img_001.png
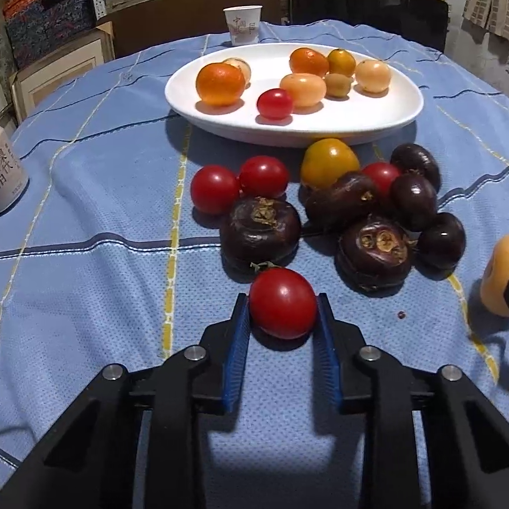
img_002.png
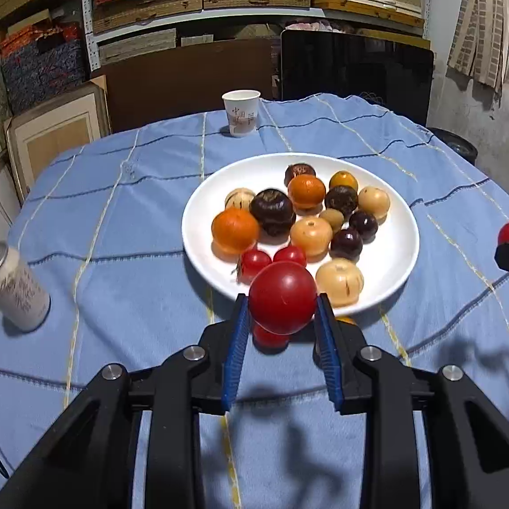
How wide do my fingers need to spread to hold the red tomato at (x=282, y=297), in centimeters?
about 3.1 centimeters
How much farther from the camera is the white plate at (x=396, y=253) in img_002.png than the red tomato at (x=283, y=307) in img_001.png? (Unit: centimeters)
16.9 centimeters
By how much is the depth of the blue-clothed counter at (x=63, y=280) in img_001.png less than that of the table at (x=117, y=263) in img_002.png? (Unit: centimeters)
14.1 centimeters
